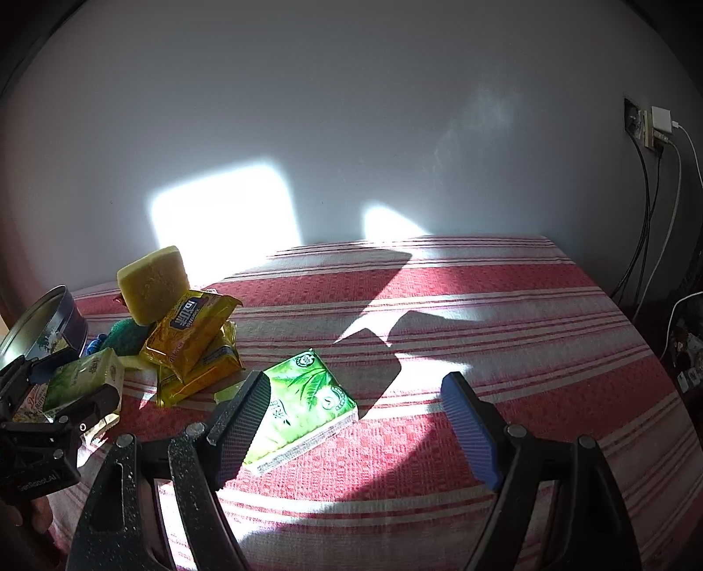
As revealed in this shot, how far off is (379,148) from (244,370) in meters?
0.29

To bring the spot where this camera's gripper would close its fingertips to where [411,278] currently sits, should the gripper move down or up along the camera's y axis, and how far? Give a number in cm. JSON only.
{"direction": "up", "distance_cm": 6.4}

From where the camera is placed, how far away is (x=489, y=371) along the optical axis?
0.20 m

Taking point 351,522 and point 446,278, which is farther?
point 446,278

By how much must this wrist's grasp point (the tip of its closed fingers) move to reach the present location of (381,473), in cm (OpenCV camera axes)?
(1.6, 7.3, 1.6)

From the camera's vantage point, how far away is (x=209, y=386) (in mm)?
204

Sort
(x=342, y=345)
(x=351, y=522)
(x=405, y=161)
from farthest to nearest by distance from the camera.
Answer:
(x=405, y=161), (x=342, y=345), (x=351, y=522)

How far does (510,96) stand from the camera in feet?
0.80

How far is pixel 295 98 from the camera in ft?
0.80

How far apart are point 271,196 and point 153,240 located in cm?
20.4

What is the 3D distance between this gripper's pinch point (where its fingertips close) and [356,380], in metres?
0.08

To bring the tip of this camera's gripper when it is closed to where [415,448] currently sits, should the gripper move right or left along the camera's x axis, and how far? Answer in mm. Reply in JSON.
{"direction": "right", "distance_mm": 39}

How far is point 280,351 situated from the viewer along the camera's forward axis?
0.783ft

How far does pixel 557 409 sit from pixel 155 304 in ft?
1.19

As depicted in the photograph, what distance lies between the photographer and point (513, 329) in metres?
0.23

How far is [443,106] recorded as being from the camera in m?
0.26

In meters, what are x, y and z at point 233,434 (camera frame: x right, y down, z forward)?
(-0.039, 0.043, 0.073)

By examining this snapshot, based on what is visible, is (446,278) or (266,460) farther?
(446,278)

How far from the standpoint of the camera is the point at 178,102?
211 millimetres

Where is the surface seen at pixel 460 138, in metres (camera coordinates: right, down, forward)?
(0.139, -0.214, 0.289)

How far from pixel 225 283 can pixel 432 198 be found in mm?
309

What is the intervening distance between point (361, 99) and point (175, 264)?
0.28 meters

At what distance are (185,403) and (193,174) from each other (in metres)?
0.28

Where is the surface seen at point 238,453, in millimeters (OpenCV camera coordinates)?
(-39, 51, 74)

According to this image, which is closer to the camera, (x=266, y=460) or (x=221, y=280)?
(x=266, y=460)

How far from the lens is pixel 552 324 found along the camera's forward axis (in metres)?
0.23

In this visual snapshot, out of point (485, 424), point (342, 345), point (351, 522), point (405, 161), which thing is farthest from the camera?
point (405, 161)
